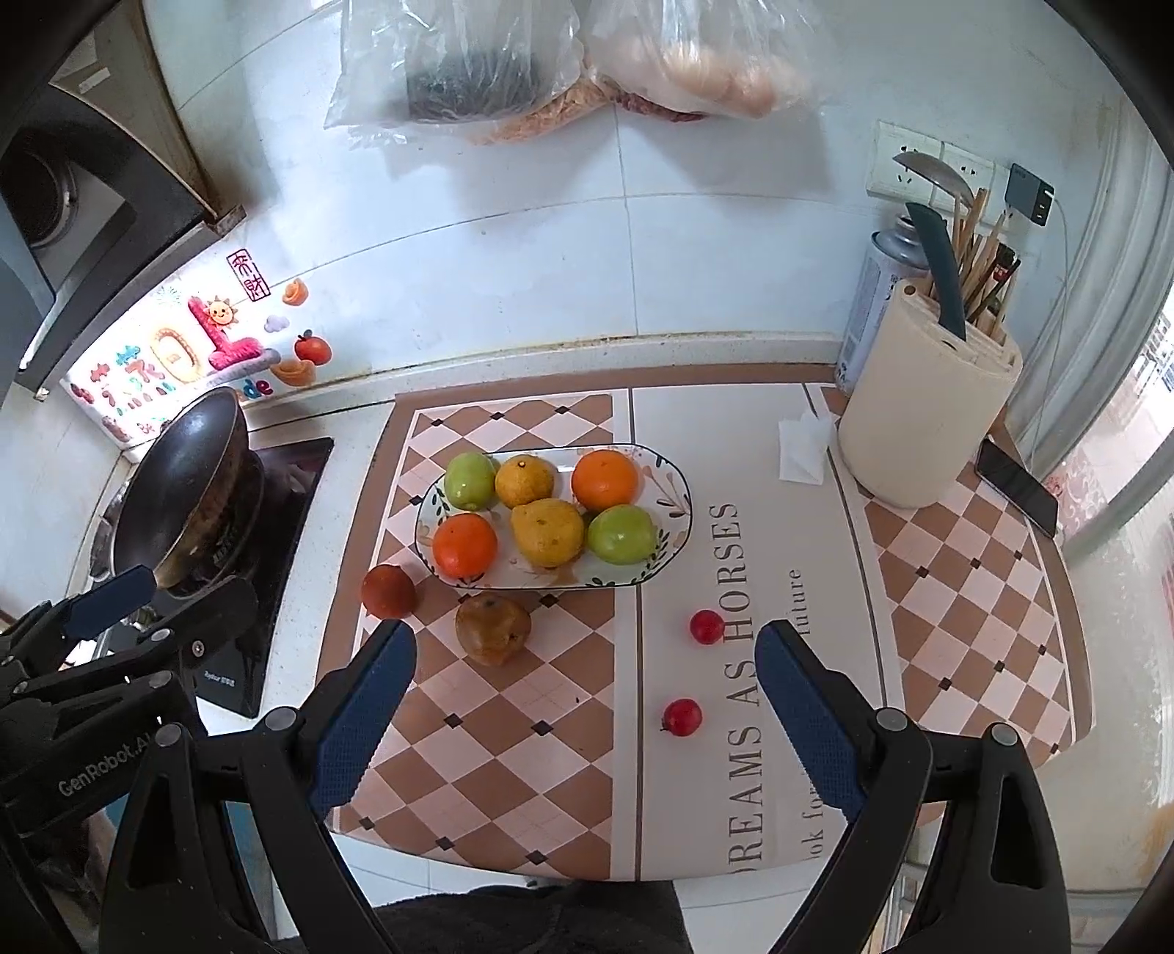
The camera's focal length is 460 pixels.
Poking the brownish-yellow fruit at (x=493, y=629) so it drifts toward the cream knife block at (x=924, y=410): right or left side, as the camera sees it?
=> left
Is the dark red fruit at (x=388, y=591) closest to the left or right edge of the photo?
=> left
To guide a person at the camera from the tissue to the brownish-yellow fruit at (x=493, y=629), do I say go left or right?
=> left
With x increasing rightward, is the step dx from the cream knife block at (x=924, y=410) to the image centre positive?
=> no
